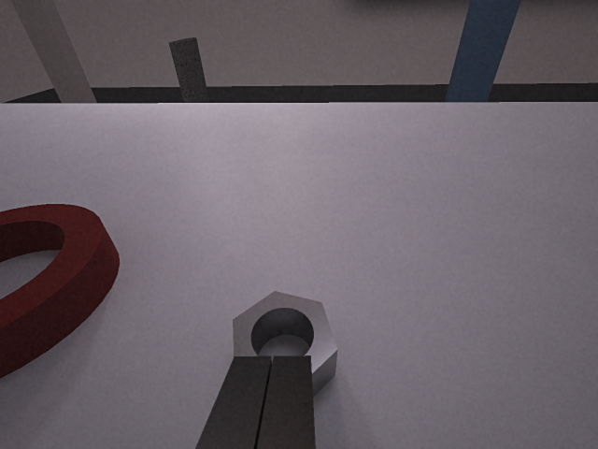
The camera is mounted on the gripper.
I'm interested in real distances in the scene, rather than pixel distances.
Distance (point (203, 110), point (444, 293)):
42.2 cm
estimated depth of point (395, 259):
17.5 cm
camera-to-point (469, 437) distance:
10.3 cm
additional distance point (203, 110) beyond point (444, 293):
29.0 cm
range delta point (435, 112) minus point (455, 210):
18.6 cm
